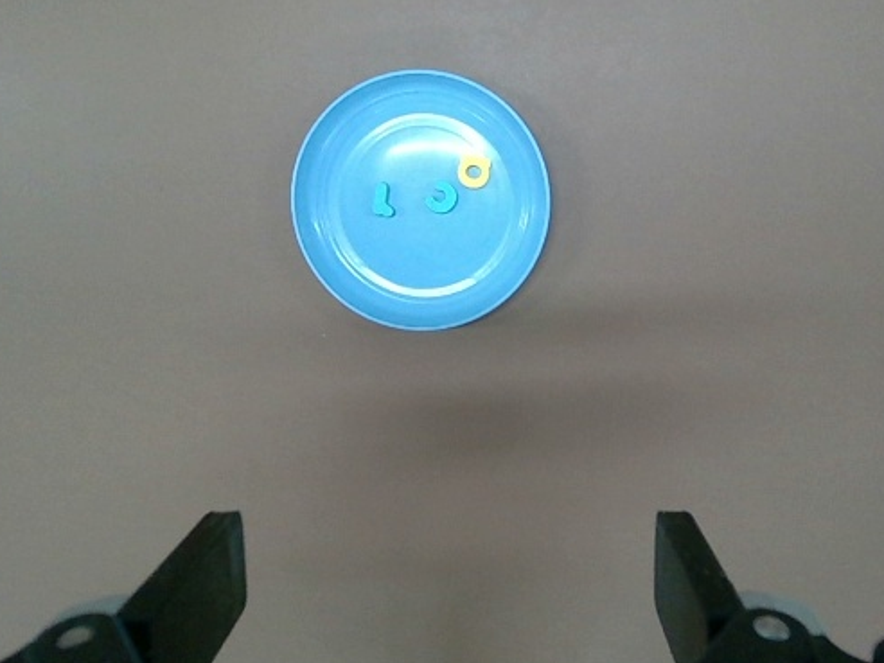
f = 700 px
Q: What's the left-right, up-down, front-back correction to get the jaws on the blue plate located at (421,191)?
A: Travel 4.9 cm left, 8.4 cm up and 39.0 cm forward.
